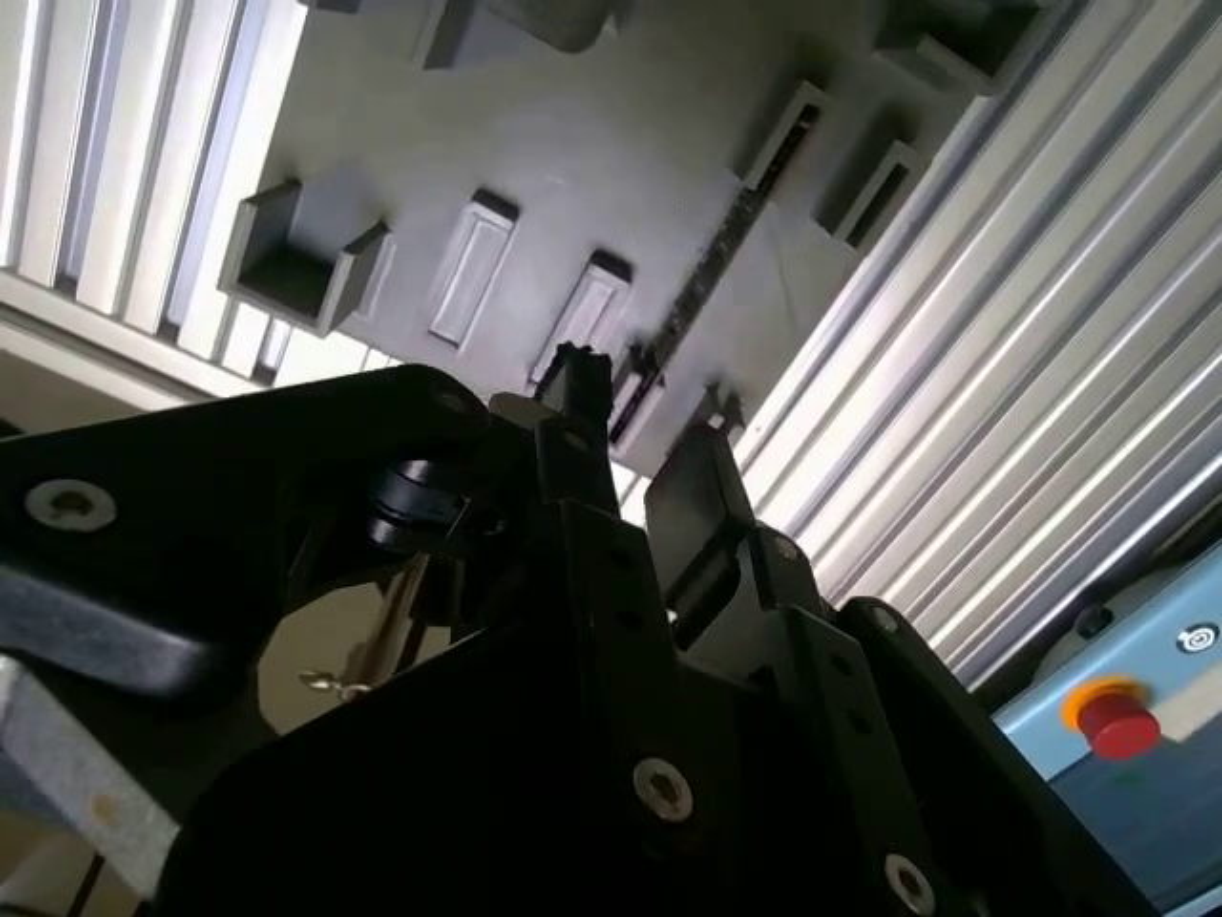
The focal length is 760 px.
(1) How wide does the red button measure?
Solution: That'd be about 2.7 centimetres.
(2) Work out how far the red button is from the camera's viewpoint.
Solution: I'd say 32.1 centimetres.
